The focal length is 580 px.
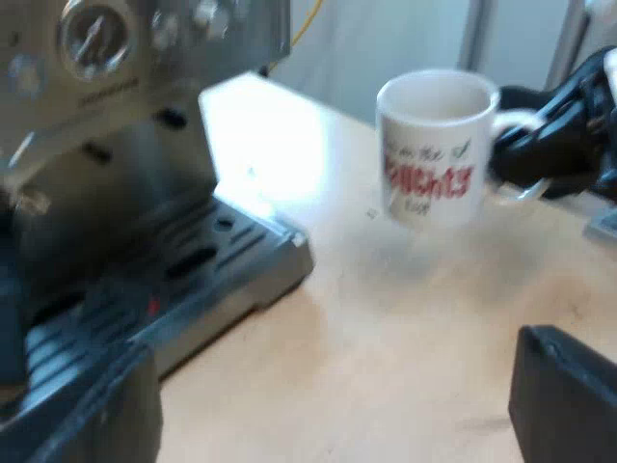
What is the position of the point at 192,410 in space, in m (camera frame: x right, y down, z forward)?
(-0.096, 0.127, 0.454)

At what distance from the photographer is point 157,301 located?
1.520 feet

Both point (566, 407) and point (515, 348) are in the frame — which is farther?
point (515, 348)

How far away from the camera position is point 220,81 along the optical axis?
1.270 feet

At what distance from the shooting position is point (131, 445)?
10.3 cm

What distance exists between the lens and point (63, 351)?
1.386 feet

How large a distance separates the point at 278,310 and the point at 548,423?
440 mm

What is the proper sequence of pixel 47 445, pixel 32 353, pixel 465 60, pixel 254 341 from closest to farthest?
pixel 47 445 < pixel 32 353 < pixel 254 341 < pixel 465 60

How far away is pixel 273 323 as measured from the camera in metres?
0.525

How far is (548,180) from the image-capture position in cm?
40.0

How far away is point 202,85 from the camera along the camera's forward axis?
0.377m

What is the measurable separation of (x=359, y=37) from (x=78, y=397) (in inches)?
59.05

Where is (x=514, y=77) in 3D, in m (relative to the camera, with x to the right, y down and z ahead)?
(0.448, -0.382, 1.334)

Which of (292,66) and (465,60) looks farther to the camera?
(292,66)

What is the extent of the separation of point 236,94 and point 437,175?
51.3cm

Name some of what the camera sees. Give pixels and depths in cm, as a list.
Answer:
- white mug [436,144]: 38.8 cm
- worktop [405,328]: 53.0 cm
- espresso machine [116,117]: 33.5 cm

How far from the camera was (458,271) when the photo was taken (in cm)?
59.2

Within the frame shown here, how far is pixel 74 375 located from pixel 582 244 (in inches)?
20.31
